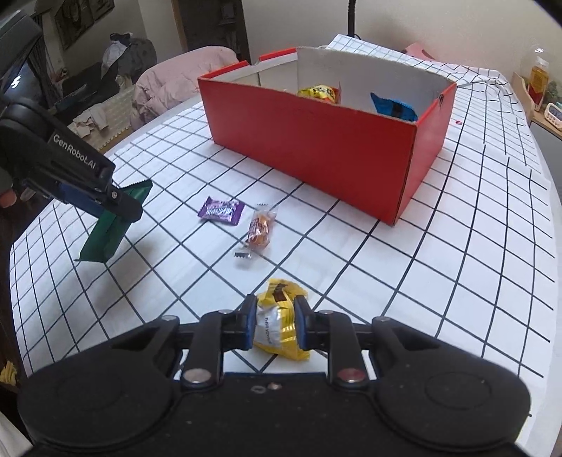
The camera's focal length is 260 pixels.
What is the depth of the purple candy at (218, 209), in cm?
27.3
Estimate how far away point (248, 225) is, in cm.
25.7
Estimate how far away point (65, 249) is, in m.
0.27
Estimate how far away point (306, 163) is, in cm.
26.1
